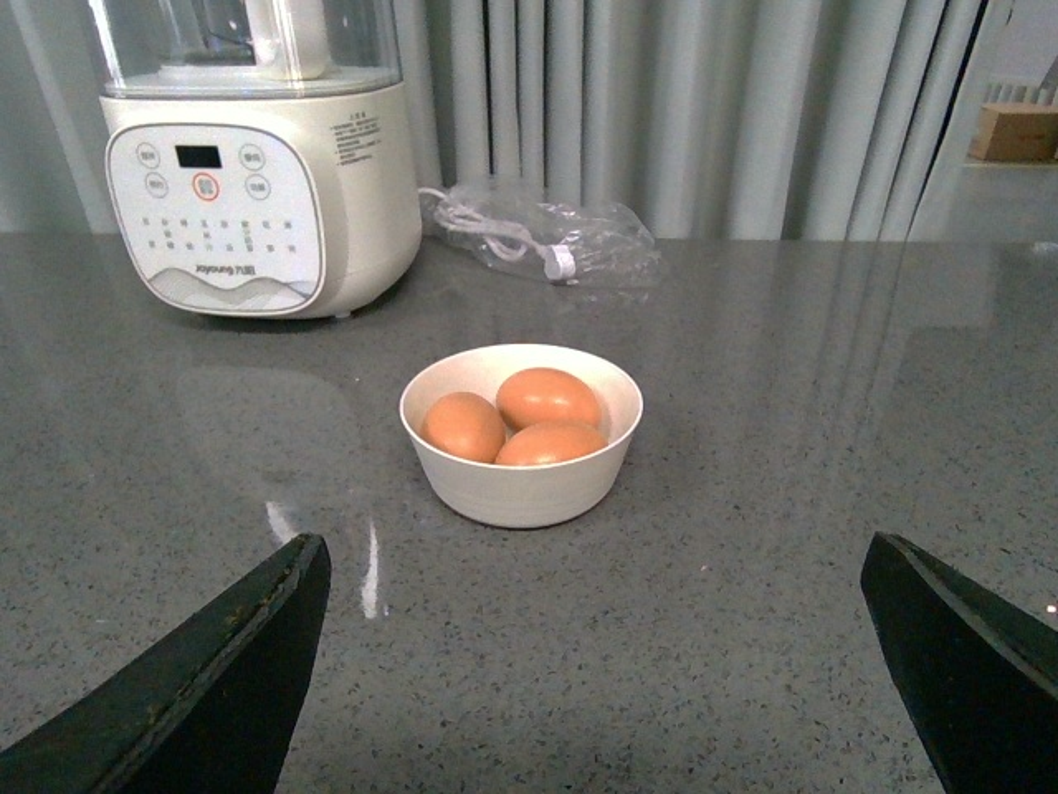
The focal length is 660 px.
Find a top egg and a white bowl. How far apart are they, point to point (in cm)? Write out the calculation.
Top egg: pixel (534, 396), depth: about 34.4 cm
White bowl: pixel (519, 497), depth: about 28.8 cm
Difference across the image: about 4.5 cm
Depth difference = 34.4 - 28.8 = 5.6 cm
Distance = sqrt(difference across the image^2 + depth difference^2) = sqrt(4.5^2 + 5.6^2) = 7.2 cm
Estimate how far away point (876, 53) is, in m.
0.610
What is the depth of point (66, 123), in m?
0.691
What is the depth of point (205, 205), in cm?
44.4
